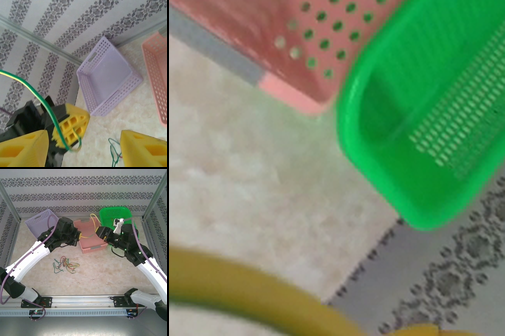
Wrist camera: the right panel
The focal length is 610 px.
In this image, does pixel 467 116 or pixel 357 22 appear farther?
pixel 467 116

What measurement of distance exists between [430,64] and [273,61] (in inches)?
9.00

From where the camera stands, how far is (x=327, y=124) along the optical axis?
53.6cm

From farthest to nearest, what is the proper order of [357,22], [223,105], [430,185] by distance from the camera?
[430,185]
[223,105]
[357,22]

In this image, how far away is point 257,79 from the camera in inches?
13.25

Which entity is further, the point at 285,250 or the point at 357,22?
the point at 285,250

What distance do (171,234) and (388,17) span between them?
0.230 metres

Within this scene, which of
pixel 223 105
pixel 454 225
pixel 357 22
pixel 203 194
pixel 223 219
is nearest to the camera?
pixel 357 22

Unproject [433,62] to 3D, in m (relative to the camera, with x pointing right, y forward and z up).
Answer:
(0.095, 0.590, 0.104)

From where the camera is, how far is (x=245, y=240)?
1.782ft

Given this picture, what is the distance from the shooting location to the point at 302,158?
0.538 m

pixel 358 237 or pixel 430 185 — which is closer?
pixel 430 185

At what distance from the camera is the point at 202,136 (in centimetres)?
44.7

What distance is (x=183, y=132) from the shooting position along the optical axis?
43.4 cm

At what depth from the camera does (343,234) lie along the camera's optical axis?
0.652 metres

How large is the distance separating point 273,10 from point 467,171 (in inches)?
10.15

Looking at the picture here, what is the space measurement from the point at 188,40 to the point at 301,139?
23.6 cm

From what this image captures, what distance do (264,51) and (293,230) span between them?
22.0 centimetres

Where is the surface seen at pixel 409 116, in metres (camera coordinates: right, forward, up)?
(0.073, 0.605, 0.051)

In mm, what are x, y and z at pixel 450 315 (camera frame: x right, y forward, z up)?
(136, 729, -176)

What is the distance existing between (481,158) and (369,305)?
276 mm

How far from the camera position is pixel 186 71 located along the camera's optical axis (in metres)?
0.408

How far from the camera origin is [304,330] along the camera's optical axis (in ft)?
0.163
